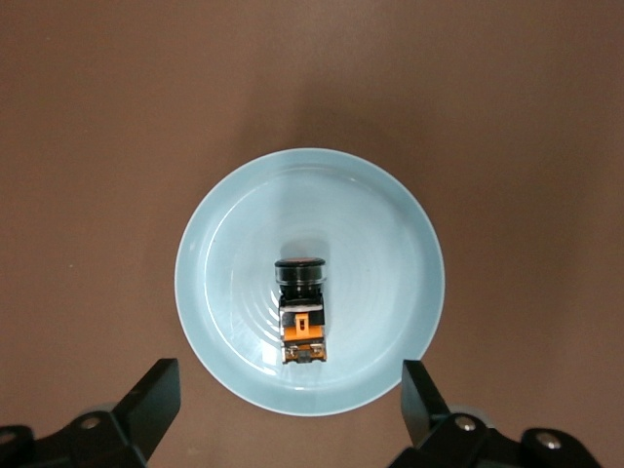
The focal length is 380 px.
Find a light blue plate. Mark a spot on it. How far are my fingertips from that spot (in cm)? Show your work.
Where the fingertips would meet: at (291, 381), depth ≈ 16.4 cm
Light blue plate: at (310, 202), depth ≈ 27.1 cm
Forward = object depth − fingertip depth = 27.1 − 16.4 = 10.7 cm
Right of the fingertips ≈ 0.7 cm
Down from the fingertips ≈ -8.8 cm
Total distance = √(forward² + right² + down²) = √(10.7² + 0.7² + (-8.8)²) = 13.9 cm
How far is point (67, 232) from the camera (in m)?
0.277
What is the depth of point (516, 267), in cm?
27.9
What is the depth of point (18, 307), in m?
0.280
